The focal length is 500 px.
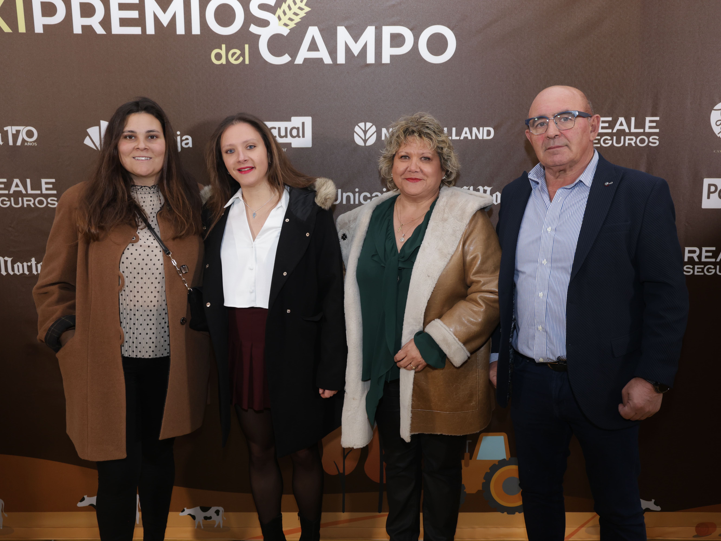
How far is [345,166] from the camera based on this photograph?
8.86 feet

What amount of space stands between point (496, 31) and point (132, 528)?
2.93 metres

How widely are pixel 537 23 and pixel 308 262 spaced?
1713 mm

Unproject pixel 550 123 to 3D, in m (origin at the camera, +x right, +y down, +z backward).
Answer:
(0.71, -0.55, -1.86)

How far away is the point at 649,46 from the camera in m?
2.51

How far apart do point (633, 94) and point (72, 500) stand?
3824mm

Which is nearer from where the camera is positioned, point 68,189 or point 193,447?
point 68,189

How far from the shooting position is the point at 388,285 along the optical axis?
81.2 inches

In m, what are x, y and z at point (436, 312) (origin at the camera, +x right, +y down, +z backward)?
(0.31, 0.17, -2.02)

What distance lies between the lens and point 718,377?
8.90ft

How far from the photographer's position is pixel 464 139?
264 centimetres

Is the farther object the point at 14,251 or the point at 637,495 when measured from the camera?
the point at 14,251

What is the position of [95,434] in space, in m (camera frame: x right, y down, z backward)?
(-1.08, 0.67, -2.08)

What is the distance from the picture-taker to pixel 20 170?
2708 mm

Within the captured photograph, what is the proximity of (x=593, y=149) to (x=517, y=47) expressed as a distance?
0.93 m

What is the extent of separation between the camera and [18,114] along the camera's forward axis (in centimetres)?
265

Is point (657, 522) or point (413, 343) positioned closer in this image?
point (413, 343)

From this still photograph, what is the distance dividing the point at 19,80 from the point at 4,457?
2.08 m

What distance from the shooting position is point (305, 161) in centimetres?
270

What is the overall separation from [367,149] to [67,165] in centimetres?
160

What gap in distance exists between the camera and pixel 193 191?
2251 mm
